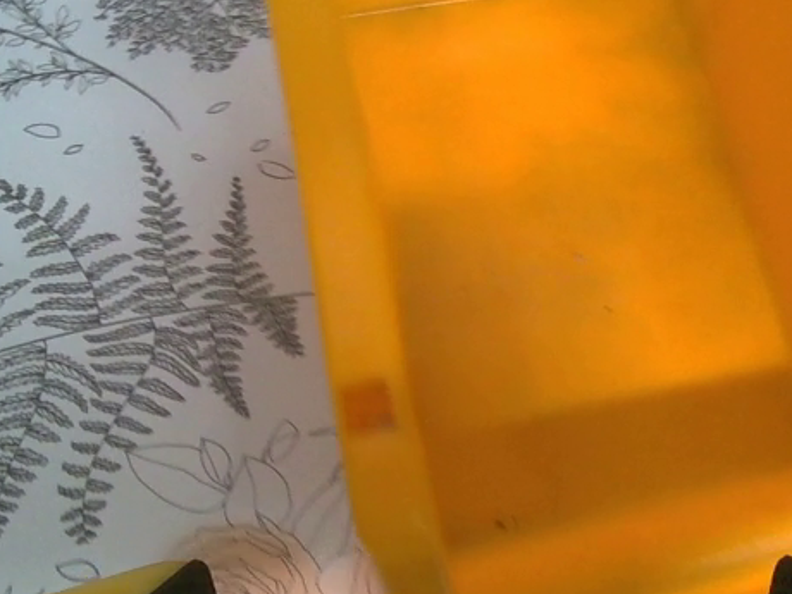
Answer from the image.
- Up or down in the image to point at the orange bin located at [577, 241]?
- Up
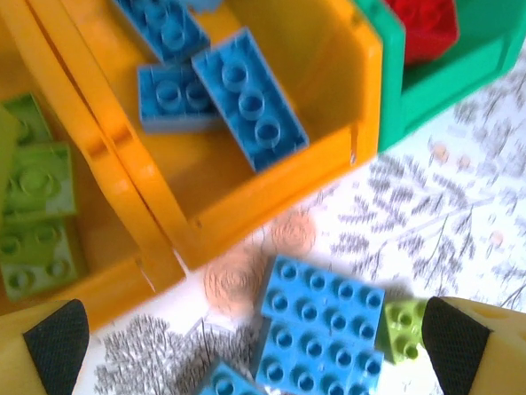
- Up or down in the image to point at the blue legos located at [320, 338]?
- Down
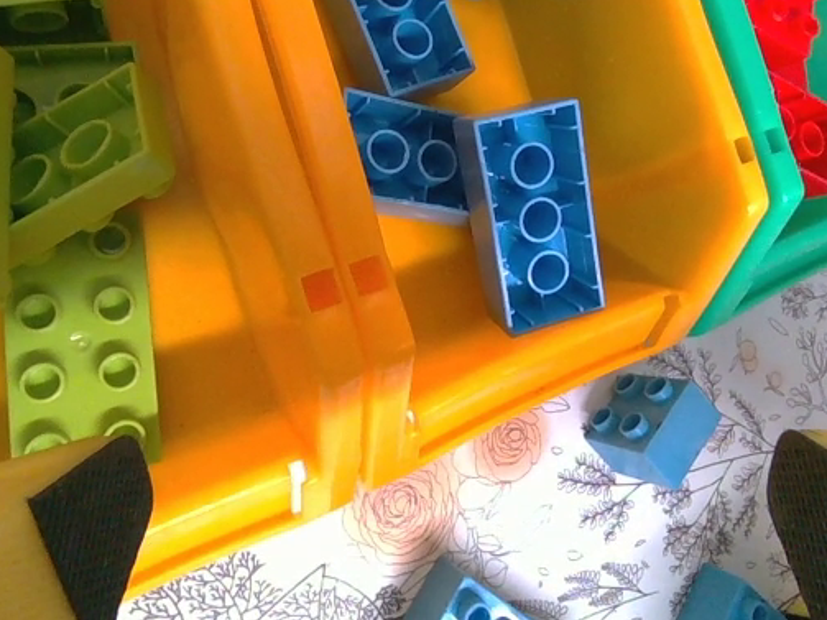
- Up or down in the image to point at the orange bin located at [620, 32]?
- Up
